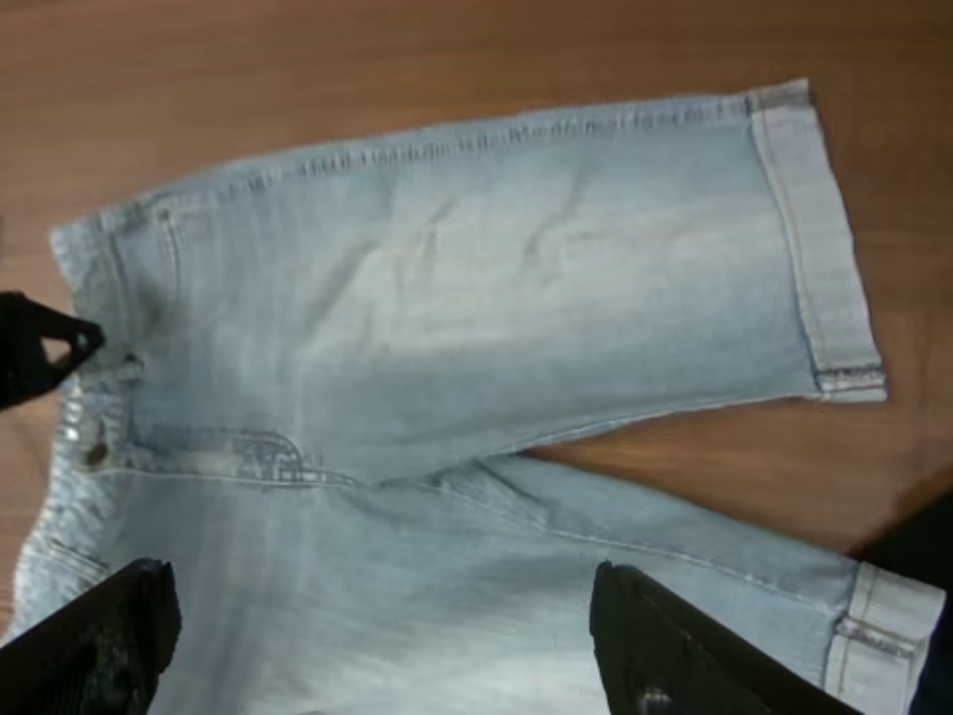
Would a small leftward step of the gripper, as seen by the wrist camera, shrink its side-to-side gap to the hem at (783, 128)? no
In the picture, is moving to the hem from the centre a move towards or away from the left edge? away from
